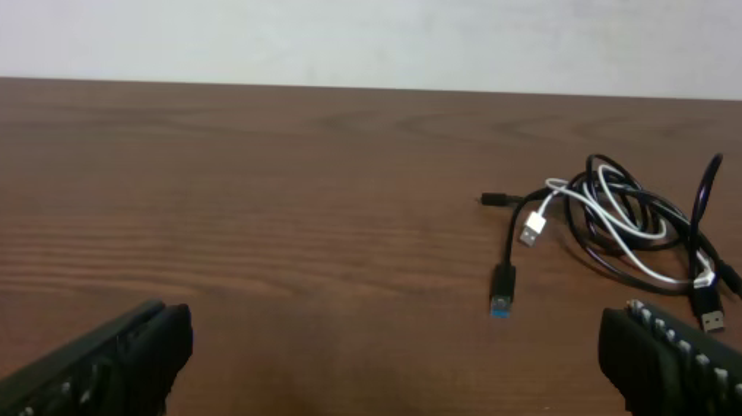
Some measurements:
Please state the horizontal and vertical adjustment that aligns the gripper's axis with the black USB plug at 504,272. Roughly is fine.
Right 8cm / down 15cm.
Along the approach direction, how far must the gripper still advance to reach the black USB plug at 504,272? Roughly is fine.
About 20cm.
